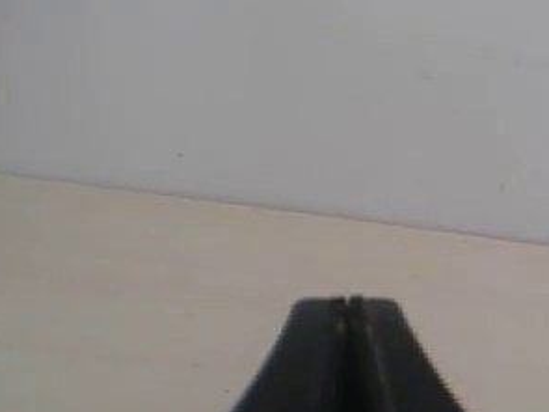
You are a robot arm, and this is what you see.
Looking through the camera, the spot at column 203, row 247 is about 26 inches away.
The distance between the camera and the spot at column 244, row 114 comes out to 27 inches.
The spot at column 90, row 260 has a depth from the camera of 24 inches.
